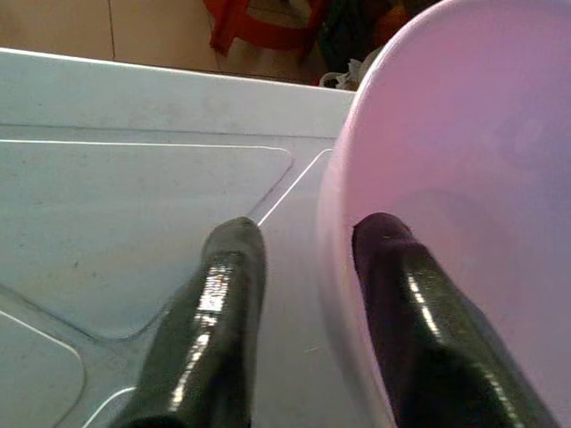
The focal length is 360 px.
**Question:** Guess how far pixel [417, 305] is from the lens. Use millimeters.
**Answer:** It's 63 mm away.

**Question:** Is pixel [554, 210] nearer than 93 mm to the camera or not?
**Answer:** no

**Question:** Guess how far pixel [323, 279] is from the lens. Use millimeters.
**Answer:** Somewhere near 88 mm.

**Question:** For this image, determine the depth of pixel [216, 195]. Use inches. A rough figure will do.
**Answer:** Estimated at 5 in.

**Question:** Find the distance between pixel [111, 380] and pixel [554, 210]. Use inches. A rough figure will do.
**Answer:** Roughly 7 in in a straight line.

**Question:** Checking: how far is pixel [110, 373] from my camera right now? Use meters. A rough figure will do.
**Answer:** Roughly 0.08 m from the viewpoint.

